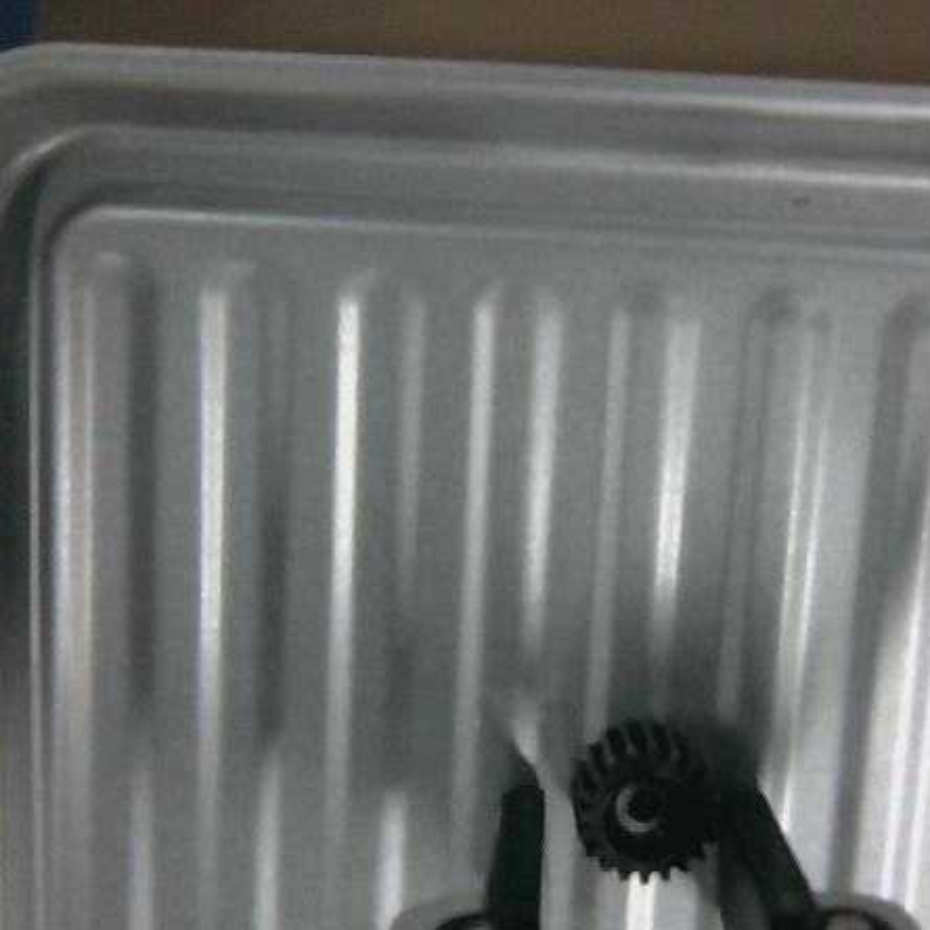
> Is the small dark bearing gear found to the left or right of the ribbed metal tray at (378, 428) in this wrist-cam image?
right
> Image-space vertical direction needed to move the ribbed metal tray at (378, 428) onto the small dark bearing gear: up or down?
down
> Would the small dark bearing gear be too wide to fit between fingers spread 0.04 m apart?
no
